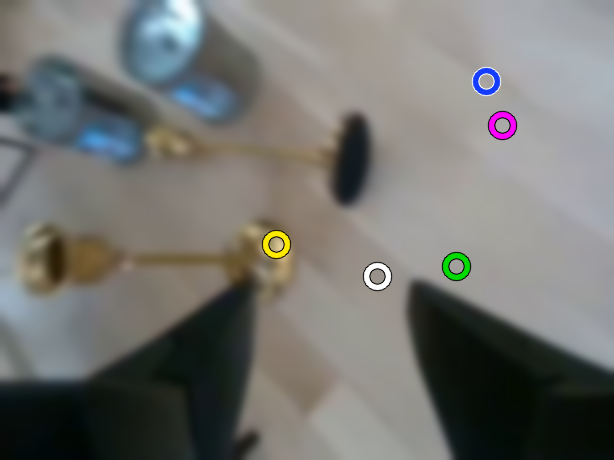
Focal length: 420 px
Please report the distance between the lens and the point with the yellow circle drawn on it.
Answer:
338 mm.
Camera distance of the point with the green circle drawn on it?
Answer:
292 mm.
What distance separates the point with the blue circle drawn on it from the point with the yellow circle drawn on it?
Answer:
197 mm.
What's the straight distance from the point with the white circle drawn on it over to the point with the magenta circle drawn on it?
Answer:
137 mm.
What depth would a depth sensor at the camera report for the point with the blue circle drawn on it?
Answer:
295 mm.
